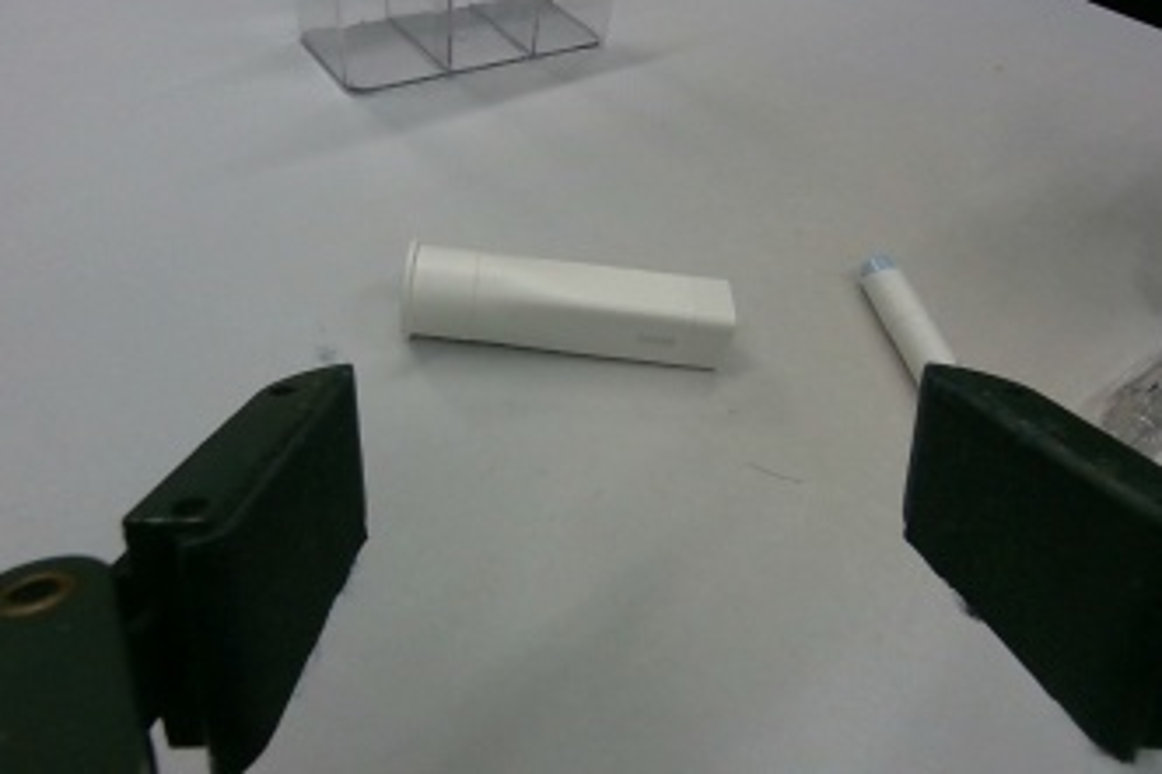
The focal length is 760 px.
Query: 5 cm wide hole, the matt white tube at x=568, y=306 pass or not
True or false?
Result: True.
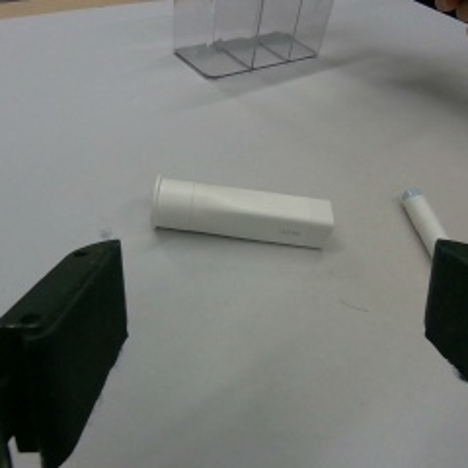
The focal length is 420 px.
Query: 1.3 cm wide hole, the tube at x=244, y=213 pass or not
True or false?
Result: False.
